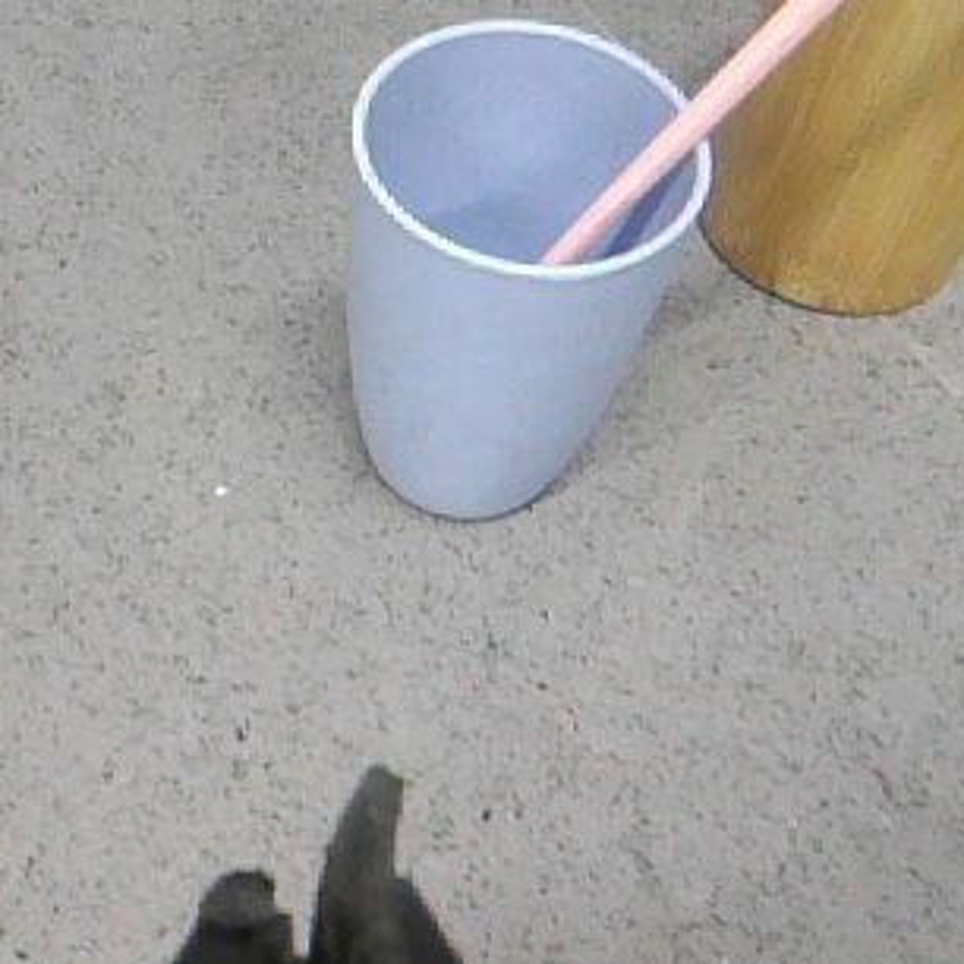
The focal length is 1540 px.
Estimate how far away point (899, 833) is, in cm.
37.2
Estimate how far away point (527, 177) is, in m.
0.38
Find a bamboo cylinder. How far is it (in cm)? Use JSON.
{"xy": [877, 146], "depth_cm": 41.1}
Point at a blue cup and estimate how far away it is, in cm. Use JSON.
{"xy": [493, 357], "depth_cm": 34.0}
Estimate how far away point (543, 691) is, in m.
0.39
